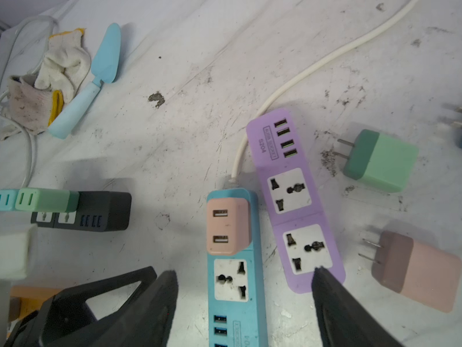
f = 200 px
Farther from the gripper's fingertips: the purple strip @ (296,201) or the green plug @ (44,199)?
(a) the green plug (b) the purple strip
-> a
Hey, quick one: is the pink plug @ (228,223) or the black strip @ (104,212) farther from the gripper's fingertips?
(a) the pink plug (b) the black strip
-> b
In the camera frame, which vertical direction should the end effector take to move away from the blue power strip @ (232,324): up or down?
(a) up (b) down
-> a
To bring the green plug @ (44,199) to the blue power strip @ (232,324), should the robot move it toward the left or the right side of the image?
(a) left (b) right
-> b
